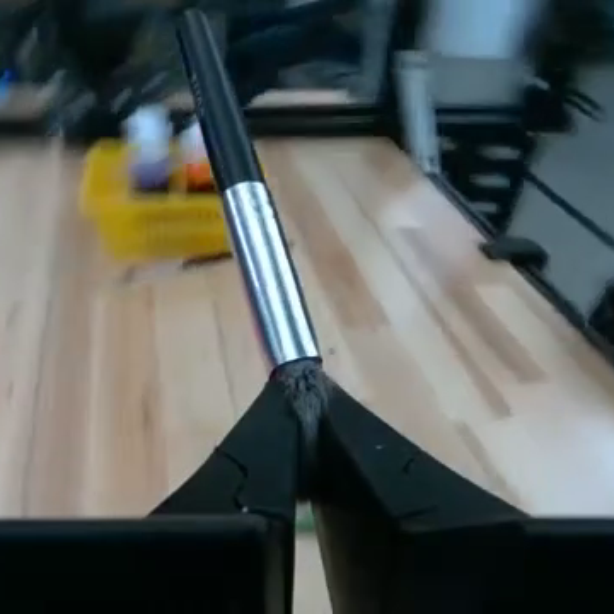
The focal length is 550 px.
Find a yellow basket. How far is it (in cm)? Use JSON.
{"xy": [157, 227], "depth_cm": 45.7}
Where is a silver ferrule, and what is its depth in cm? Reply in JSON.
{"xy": [287, 333], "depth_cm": 10.7}
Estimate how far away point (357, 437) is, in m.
0.079
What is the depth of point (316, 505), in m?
0.089
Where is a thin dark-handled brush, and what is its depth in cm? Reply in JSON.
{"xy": [260, 246], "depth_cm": 11.8}
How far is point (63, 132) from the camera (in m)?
0.652
